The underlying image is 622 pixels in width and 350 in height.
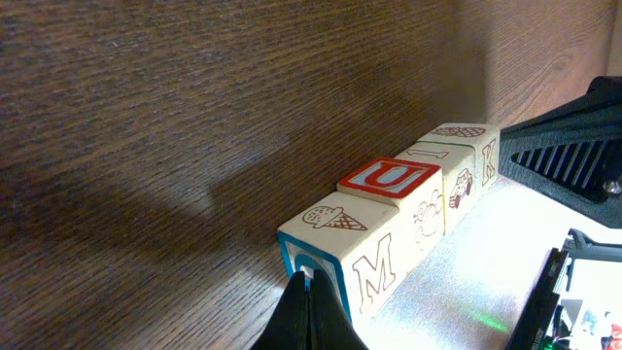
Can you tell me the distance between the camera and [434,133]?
0.165 m

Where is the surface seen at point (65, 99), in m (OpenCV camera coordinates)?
(-0.052, -0.016, 0.065)

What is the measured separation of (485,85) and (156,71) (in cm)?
21.2

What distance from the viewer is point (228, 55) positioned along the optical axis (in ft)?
0.288

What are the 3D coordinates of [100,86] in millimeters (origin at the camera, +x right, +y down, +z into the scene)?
(-47, -20, 69)

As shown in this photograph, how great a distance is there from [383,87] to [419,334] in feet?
0.525

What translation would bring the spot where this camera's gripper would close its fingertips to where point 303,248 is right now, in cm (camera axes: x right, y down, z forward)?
(-0.2, -1.1, 0.4)

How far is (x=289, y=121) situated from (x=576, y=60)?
0.480 m

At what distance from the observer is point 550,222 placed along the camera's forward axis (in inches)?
18.13

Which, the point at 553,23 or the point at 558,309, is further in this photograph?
the point at 558,309

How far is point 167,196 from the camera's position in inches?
3.25

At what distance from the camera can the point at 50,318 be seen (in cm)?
6.9

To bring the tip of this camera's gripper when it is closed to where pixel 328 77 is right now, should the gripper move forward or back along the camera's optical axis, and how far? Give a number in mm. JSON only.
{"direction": "forward", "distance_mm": 19}

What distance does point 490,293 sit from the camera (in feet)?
0.995

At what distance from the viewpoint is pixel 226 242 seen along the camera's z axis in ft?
0.317

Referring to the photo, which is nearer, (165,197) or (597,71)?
(165,197)

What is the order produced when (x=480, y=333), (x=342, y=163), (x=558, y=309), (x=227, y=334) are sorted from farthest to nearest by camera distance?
1. (x=558, y=309)
2. (x=480, y=333)
3. (x=342, y=163)
4. (x=227, y=334)

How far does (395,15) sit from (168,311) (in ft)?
0.460

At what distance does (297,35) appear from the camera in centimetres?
10.3

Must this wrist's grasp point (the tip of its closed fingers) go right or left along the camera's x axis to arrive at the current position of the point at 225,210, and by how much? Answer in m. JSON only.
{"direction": "left", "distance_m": 0.025}

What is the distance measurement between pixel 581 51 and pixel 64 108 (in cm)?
56.1

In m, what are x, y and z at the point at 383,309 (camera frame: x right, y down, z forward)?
(0.038, 0.071, 0.167)

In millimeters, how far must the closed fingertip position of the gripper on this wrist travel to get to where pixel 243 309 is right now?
26

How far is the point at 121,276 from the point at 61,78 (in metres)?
0.047

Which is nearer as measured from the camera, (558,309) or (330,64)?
(330,64)

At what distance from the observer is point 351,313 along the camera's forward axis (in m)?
0.093

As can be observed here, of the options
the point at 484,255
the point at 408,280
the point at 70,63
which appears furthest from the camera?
the point at 484,255
